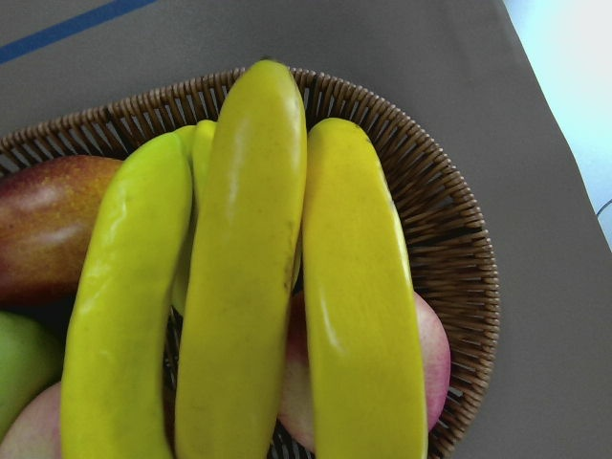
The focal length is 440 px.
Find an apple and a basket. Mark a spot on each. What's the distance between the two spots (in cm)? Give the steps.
Apple: pixel (50, 200), depth ≈ 19.9 cm
Basket: pixel (453, 268), depth ≈ 22.9 cm
Gap in the image plane ≈ 19.5 cm
Depth gap = 22.9 - 19.9 = 3.0 cm
Distance = sqrt(gap in the image plane^2 + depth gap^2) = sqrt(19.5^2 + 3.0^2) = 19.7 cm
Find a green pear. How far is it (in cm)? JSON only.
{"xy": [31, 349], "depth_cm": 20.6}
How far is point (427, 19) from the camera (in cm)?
26.3
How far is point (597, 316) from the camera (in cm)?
25.5
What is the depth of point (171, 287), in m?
0.171
